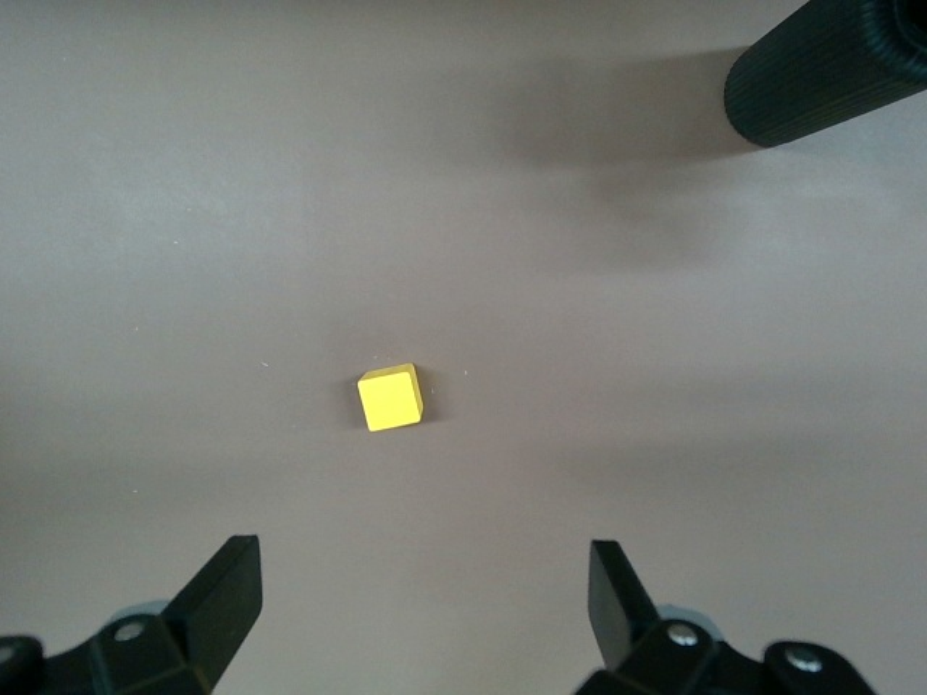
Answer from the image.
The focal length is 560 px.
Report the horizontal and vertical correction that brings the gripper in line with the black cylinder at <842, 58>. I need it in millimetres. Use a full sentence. For a straight-on approach to the black cylinder at <842, 58>, shift the end effector 258 mm to the right and 226 mm up.
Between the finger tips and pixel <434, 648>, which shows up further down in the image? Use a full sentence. In the image, pixel <434, 648> appears further down.
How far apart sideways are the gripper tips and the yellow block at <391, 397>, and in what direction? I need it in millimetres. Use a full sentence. In the left-right direction, the yellow block at <391, 397> is displaced from the claw by 55 mm to the left.
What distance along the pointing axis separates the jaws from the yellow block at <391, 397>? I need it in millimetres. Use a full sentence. Along where the gripper points, the separation between its tips and the yellow block at <391, 397> is 351 mm.
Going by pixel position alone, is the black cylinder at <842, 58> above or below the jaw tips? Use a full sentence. In the image, the black cylinder at <842, 58> is above the jaw tips.
